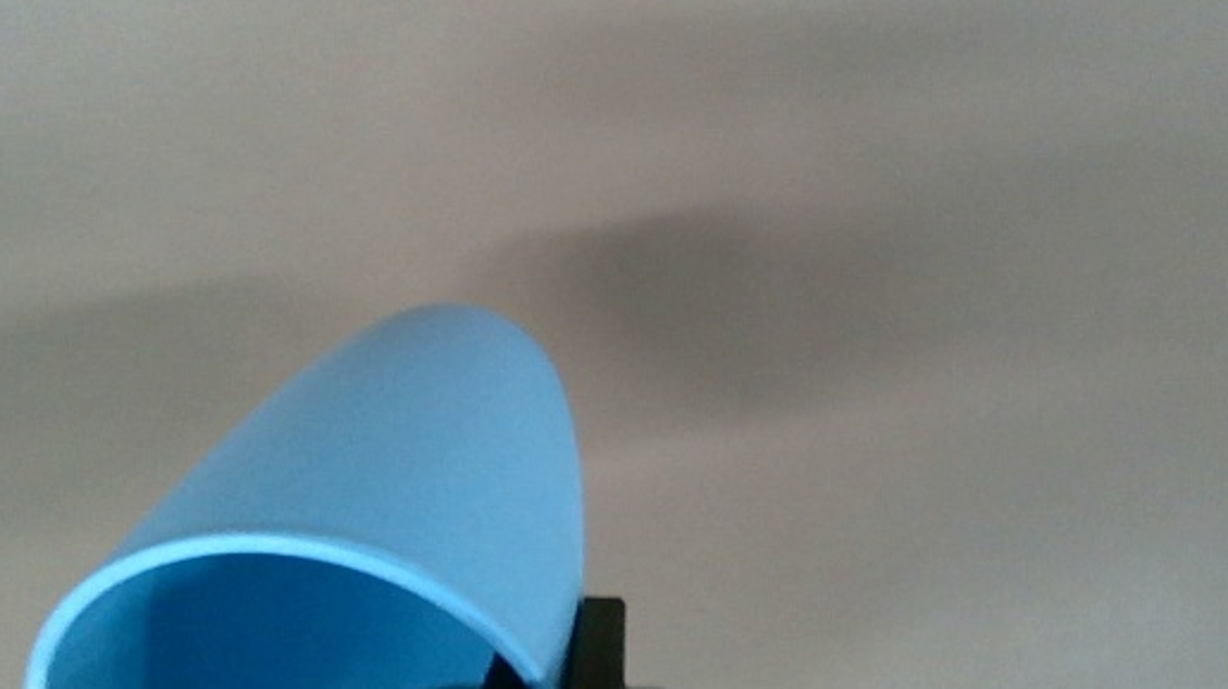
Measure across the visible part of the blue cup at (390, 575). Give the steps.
Actual span ≈ 6.4 cm
Edges: (127, 540), (578, 600)
Span in the image = √((578 − 127)² + (600 − 540)²) = 455 px
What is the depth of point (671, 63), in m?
0.31
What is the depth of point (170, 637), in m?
0.16
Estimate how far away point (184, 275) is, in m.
0.31
